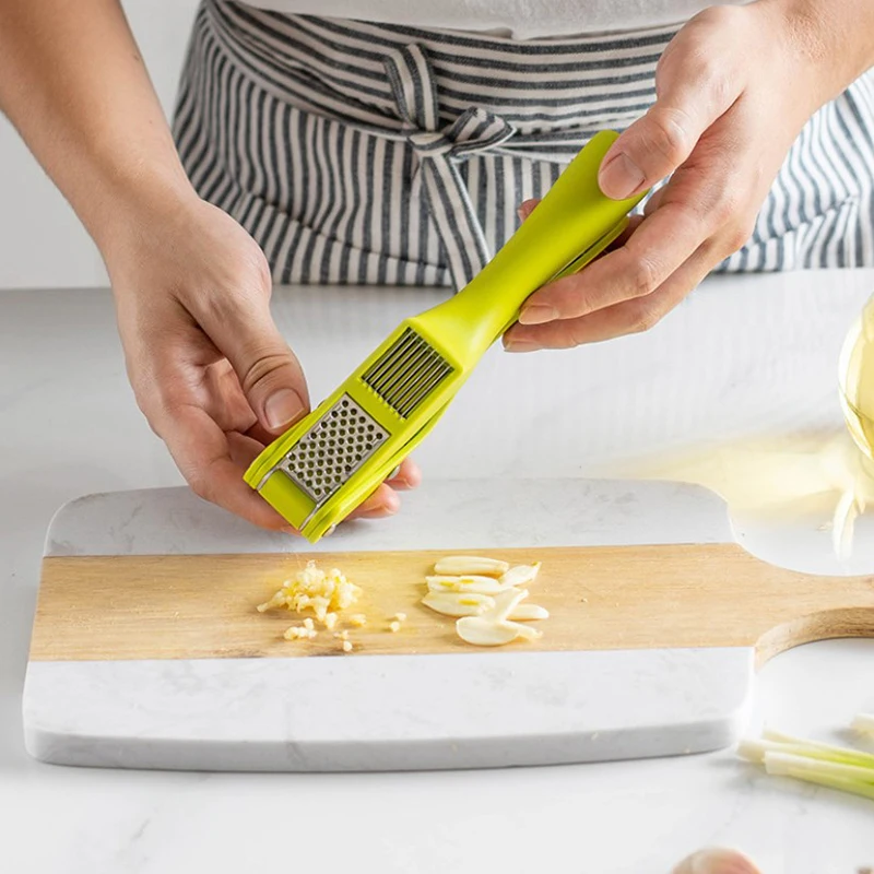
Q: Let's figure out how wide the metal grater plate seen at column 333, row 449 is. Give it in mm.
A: Roughly 23 millimetres.
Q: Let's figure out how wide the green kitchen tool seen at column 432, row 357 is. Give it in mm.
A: Roughly 32 millimetres.
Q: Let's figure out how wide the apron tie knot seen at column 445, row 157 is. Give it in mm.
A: Roughly 49 millimetres.
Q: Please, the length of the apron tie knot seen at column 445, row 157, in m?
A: 0.112 metres end to end.
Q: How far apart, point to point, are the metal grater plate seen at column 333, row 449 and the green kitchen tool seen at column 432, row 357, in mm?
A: Around 52 millimetres, point to point.
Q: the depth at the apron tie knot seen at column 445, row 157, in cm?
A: It's roughly 100.7 centimetres from the lens.
